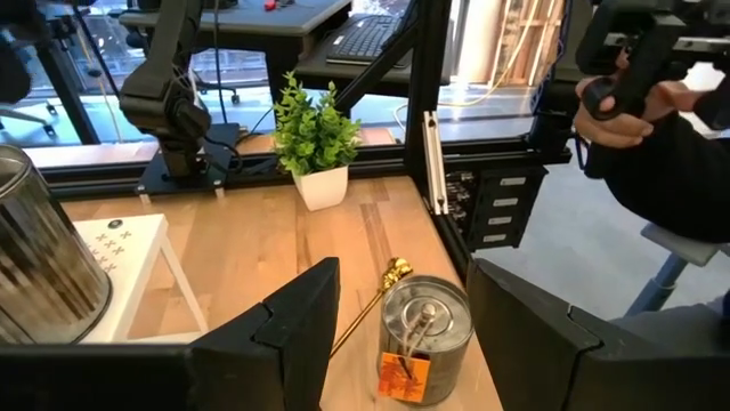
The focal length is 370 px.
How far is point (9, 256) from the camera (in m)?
0.16
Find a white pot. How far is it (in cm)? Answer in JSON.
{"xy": [321, 186], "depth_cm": 51.0}
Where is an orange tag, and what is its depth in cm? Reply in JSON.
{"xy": [402, 384], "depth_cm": 28.6}
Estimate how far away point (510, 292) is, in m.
0.08
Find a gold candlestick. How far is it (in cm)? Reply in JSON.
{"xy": [402, 264], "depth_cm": 42.3}
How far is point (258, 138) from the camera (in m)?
0.69
